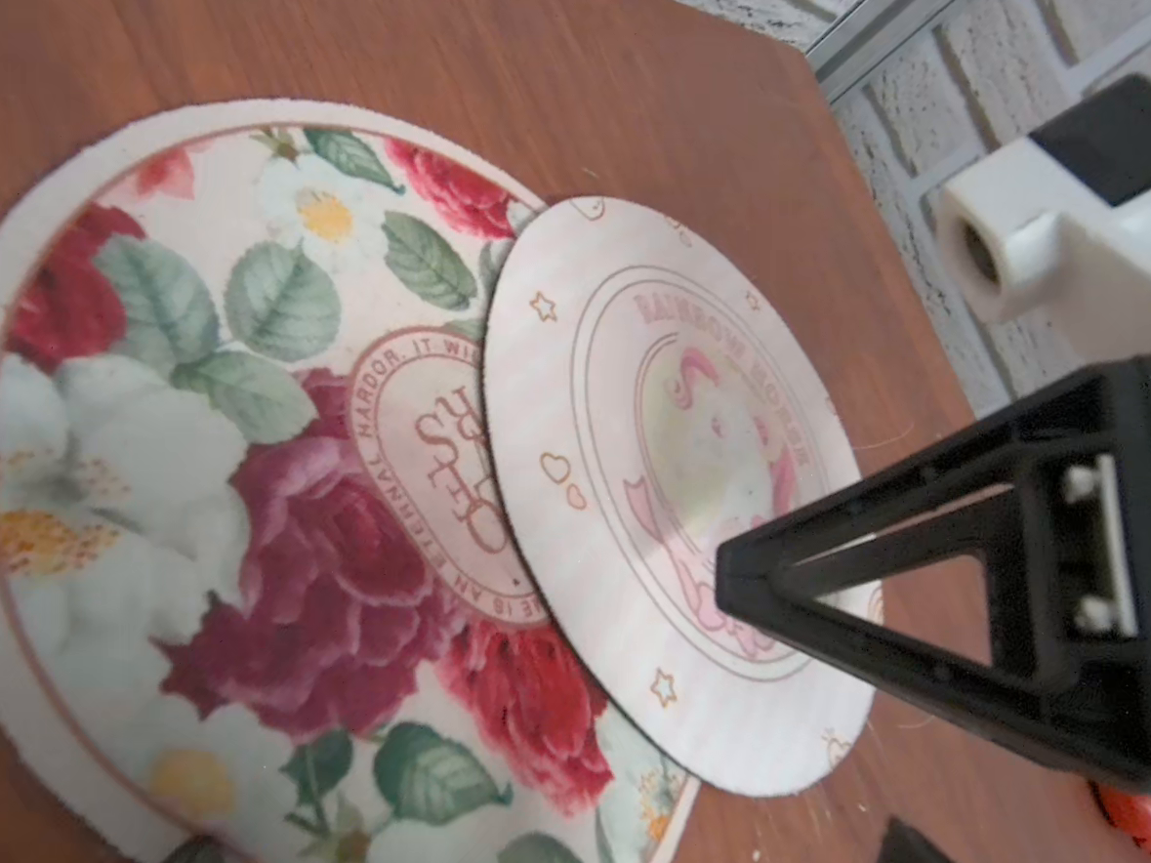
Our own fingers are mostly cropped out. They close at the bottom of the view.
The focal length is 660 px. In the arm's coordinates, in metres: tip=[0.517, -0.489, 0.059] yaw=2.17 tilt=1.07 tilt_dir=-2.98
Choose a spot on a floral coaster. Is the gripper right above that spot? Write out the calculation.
Floral coaster: pixel (267, 653)
Where the gripper would land: (441, 838)
Gap right in the image ≈ -0.036 m
Gap up in the image ≈ 0.027 m
Image right, in the arm's axes = (cos(yaw), sin(yaw)) = (cos(2.17), sin(2.17)) = (-0.564, 0.826)
Image up, in the arm's axes = (-sin(yaw), cos(yaw)) = (-0.826, -0.564)
Move = gap right · image right + gap up · image up = -0.036 · (-0.564, 0.826) + 0.027 · (-0.826, -0.564) = (-0.002, -0.045) m
Target = tip + move = (0.517, -0.489) + (-0.002, -0.045) = (0.515, -0.534) m
Length of the move = √((-0.002)² + (-0.045)²) = 0.045 m
Lined up (within 0.02 m)? 0.045 ≥ 0.02, so no
